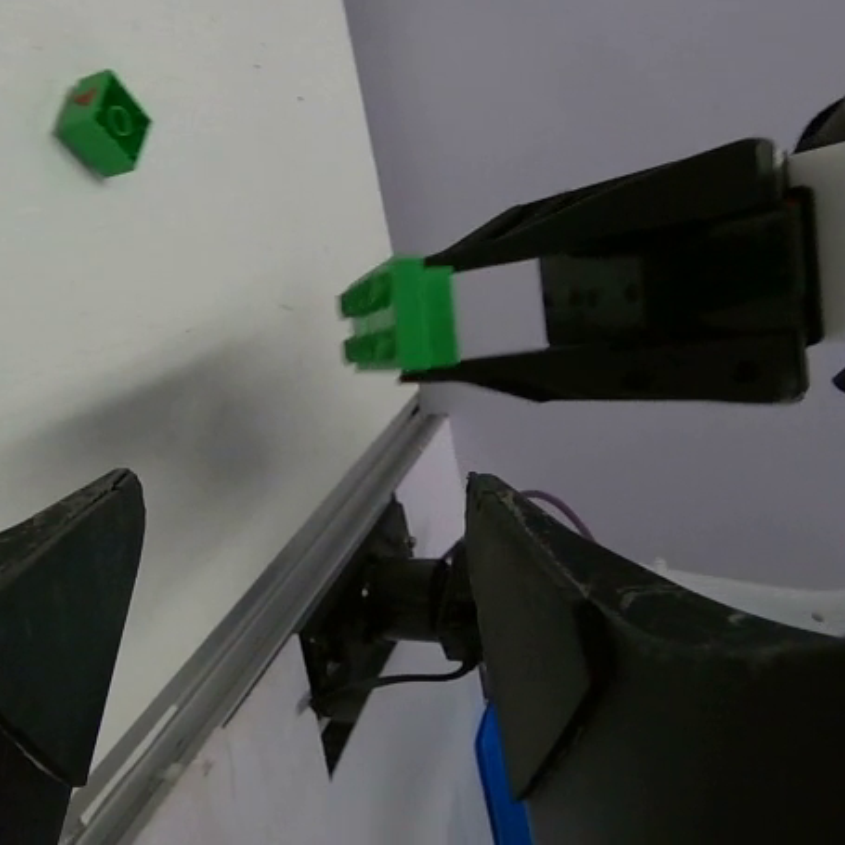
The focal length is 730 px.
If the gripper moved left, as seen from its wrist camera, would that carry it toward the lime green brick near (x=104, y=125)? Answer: yes
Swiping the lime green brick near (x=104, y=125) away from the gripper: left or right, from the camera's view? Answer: left
